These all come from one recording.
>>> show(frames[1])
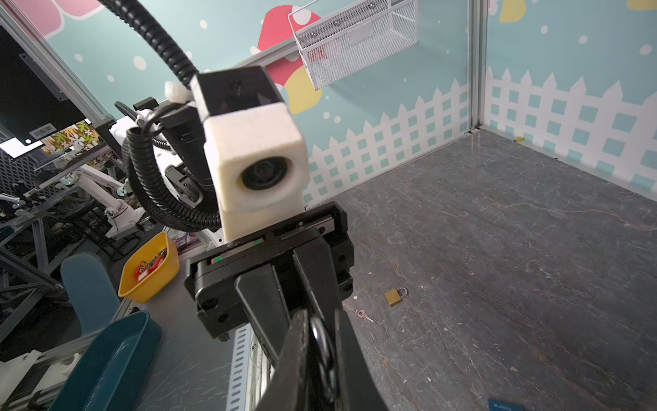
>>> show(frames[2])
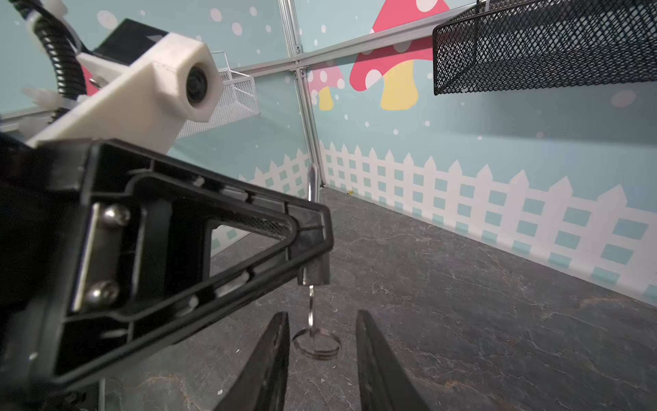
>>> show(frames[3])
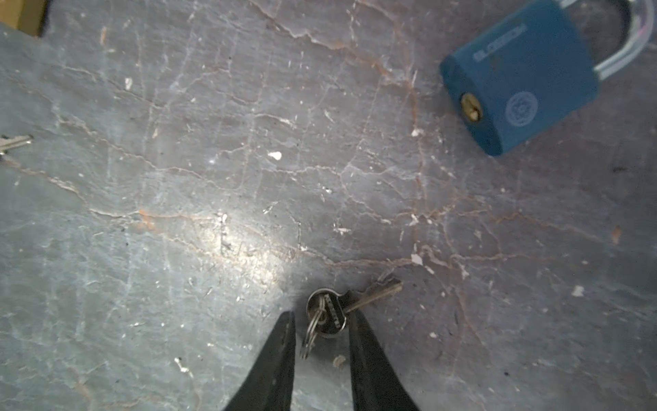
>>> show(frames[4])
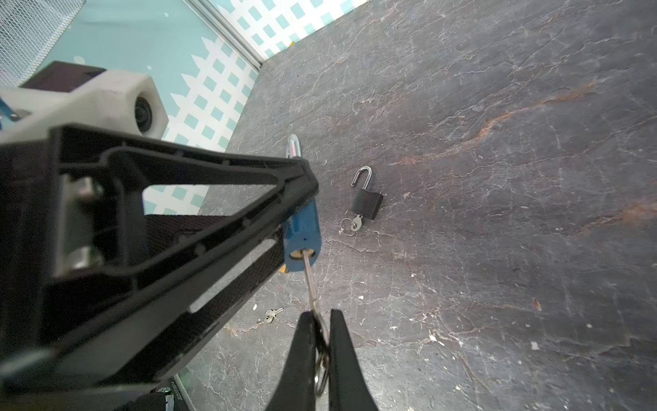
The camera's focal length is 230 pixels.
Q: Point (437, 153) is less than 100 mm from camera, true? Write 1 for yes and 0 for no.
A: 0
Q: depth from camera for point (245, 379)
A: Maybe 294 mm.
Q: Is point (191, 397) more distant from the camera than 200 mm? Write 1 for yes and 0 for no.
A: 1
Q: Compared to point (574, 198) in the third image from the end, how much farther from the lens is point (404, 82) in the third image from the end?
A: Around 145 mm, I think.
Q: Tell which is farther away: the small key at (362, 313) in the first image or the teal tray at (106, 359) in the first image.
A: The teal tray is farther.
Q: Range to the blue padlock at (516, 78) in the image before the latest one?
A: Approximately 75 mm.
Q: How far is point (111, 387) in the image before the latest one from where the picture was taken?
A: Approximately 114 mm.
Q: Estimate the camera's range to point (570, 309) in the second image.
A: Its depth is about 374 mm.
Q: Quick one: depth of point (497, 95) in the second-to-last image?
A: Around 76 mm.
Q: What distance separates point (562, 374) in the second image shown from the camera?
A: Point (562, 374) in the second image shown sits about 310 mm away.
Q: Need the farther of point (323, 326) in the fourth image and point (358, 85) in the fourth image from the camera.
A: It would be point (358, 85) in the fourth image.
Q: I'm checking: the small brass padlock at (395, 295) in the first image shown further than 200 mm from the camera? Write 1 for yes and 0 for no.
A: 1
